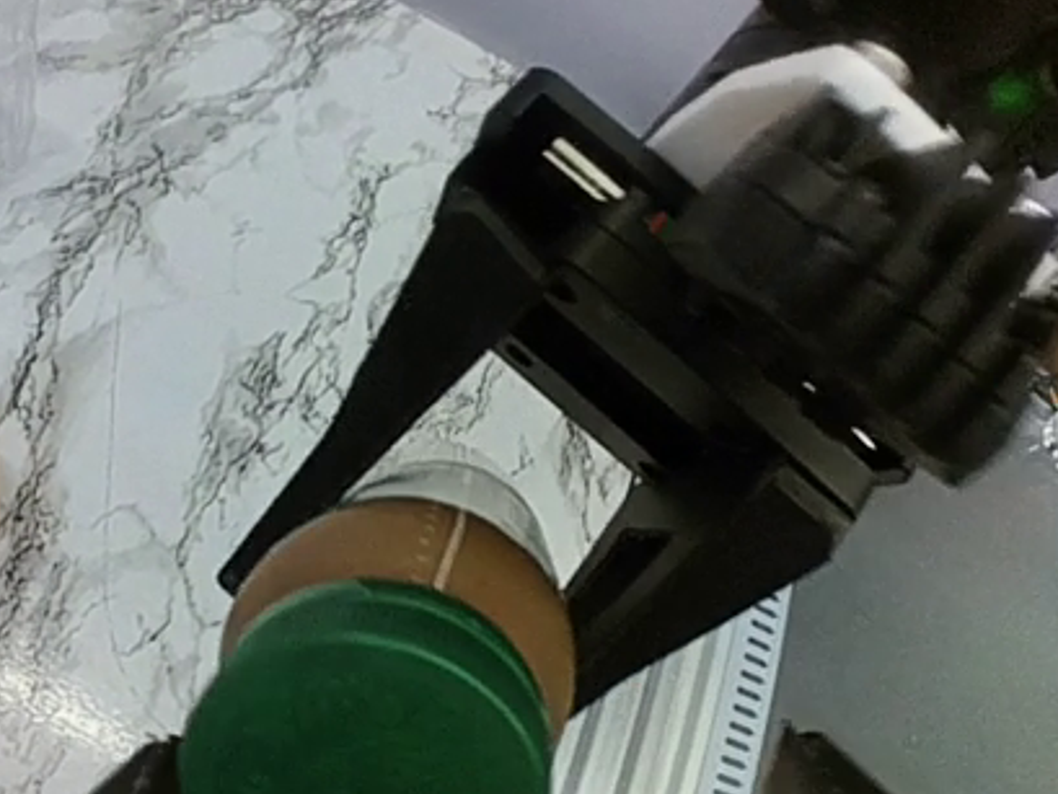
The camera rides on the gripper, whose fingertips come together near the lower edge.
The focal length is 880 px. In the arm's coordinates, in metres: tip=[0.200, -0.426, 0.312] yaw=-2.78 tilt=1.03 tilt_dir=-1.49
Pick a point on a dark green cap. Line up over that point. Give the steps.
Dark green cap: pixel (366, 753)
Where the gripper would land: (484, 792)
Error right in the image ≈ -0.018 m
Error up in the image ≈ 0.003 m
Image right, in the arm's axes = (cos(yaw), sin(yaw)) = (cos(-2.78), sin(-2.78)) = (-0.935, -0.354)
Image up, in the arm's axes = (-sin(yaw), cos(yaw)) = (0.354, -0.935)
Move = error right × image right + error up × image up = -0.018 × (-0.935, -0.354) + 0.003 × (0.354, -0.935) = (0.018, 0.004) m
Goal = tip + move = (0.200, -0.426) + (0.018, 0.004) = (0.218, -0.422) m
Distance to move = √(0.018² + 0.004²) = 0.018 m
Lined up to begin with (within 0.02 m)? 0.018 < 0.02, so yes
